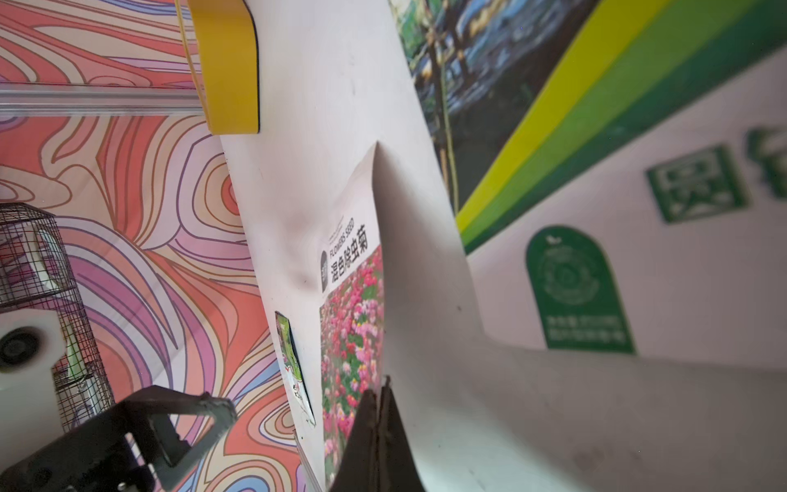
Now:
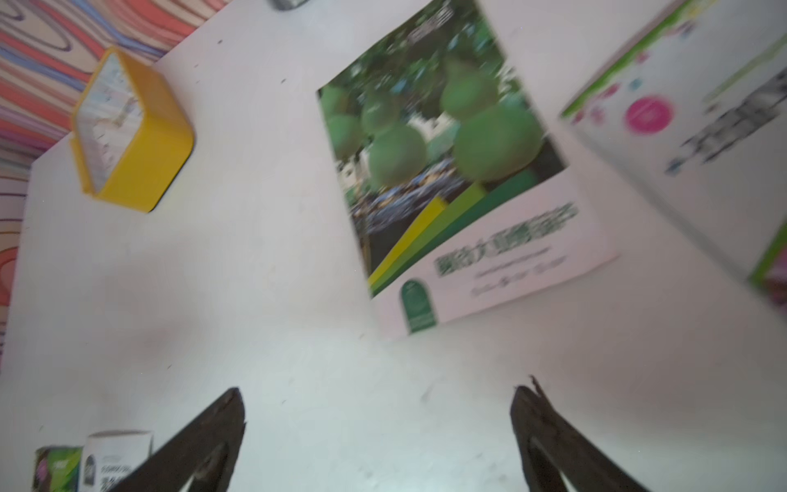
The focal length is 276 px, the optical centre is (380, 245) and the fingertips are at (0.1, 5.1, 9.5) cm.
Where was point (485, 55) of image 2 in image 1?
out of view
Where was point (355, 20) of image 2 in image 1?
out of view
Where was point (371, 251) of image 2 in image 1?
[457, 160]
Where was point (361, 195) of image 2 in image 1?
[430, 20]
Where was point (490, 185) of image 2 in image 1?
out of view
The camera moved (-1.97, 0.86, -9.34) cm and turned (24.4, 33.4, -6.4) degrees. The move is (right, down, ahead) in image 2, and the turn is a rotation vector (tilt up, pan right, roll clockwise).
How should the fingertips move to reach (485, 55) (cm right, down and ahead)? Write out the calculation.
Same point in image 1: out of view, so can't triangulate
Depth ≈ 16.5 cm
Right of the camera ≈ 6.3 cm
Down from the camera ≈ -10.7 cm
Offset = (right, down, depth) - fingertips = (6.3, -10.7, 16.5) - (0.1, 5.1, 9.5) = (6.2, -15.8, 7.0) cm
Between the fingers? no
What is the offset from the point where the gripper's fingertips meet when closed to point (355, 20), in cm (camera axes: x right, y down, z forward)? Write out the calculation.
Same point in image 1: out of view, so can't triangulate
Depth ≈ 21.2 cm
Right of the camera ≈ -1.9 cm
Down from the camera ≈ -16.2 cm
Offset = (right, down, depth) - fingertips = (-1.9, -16.2, 21.2) - (0.1, 5.1, 9.5) = (-2.0, -21.3, 11.7) cm
Between the fingers? no
